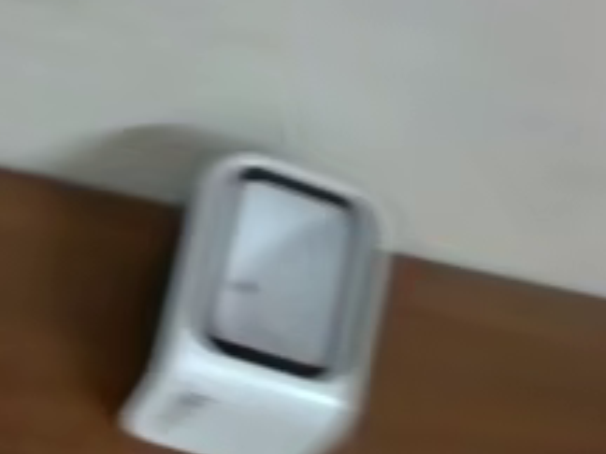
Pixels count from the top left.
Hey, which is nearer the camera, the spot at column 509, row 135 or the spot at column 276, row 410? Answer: the spot at column 276, row 410
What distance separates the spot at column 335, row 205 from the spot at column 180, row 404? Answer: 0.113 m
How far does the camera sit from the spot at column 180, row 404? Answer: 0.390 m
